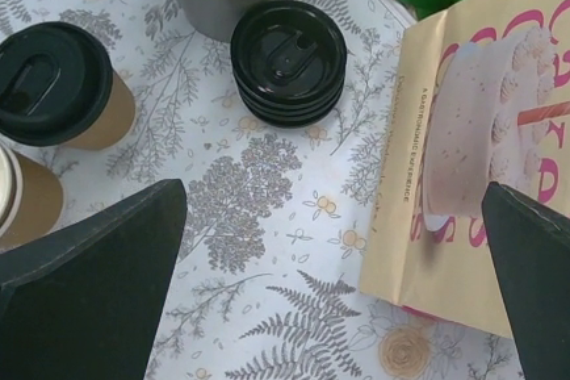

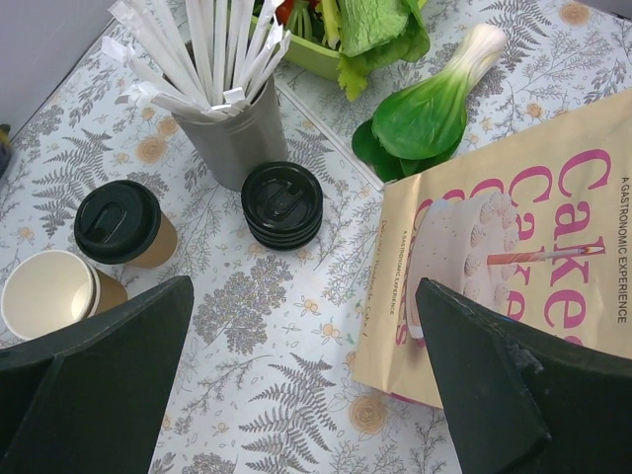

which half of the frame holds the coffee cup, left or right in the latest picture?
left
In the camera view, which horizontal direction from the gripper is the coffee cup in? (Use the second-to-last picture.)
left
